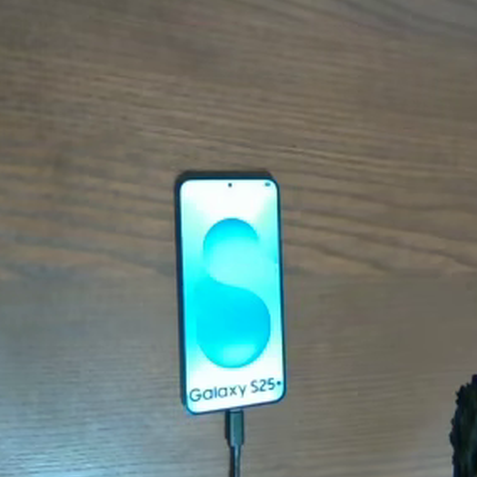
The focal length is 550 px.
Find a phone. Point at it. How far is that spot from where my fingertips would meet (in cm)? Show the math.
Where the fingertips would meet: at (195, 410), depth ≈ 9.5 cm
Phone: at (232, 326), depth ≈ 37.1 cm
Forward = object depth − fingertip depth = 37.1 − 9.5 = 27.6 cm
Right of the fingertips ≈ 2.3 cm
Down from the fingertips ≈ 4.1 cm
Total distance = √(forward² + right² + down²) = √(27.6² + 2.3² + 4.1²) = 28.0 cm
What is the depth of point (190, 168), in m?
0.373
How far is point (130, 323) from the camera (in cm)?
35.4
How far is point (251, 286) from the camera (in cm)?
37.6
